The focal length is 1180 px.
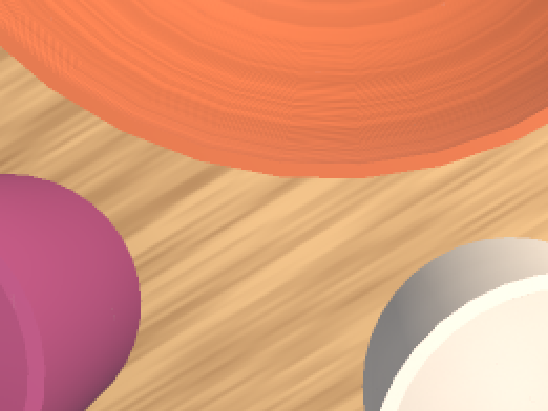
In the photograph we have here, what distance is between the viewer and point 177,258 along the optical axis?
1.026ft

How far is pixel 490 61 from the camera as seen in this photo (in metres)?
0.274

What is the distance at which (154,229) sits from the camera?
1.026ft

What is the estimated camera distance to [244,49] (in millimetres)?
289

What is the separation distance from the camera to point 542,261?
24.0 centimetres

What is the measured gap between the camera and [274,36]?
0.293m
